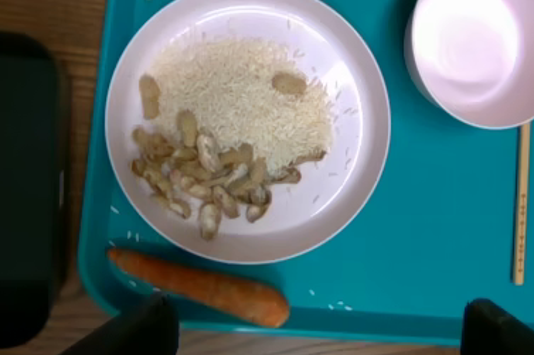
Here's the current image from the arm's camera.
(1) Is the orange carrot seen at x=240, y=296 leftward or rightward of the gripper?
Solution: For the orange carrot seen at x=240, y=296, it's left.
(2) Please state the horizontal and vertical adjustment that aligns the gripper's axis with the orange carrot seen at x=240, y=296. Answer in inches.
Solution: It's 2.1 in left and 5.7 in down in the gripper's frame.
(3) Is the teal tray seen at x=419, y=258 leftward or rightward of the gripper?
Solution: For the teal tray seen at x=419, y=258, it's right.
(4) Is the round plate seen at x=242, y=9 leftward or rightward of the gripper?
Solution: For the round plate seen at x=242, y=9, it's left.
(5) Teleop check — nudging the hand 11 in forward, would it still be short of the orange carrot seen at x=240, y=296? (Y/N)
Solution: N.
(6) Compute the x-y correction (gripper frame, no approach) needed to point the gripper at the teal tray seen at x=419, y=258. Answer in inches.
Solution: The in-plane displacement from the gripper axis to the teal tray seen at x=419, y=258 amounts to 3.0 in right and 6.1 in down.
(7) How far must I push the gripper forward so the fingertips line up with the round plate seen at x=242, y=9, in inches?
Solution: Around 9.7 in forward.
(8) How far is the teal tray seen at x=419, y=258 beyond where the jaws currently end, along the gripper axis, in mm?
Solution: About 211 mm, forward only.
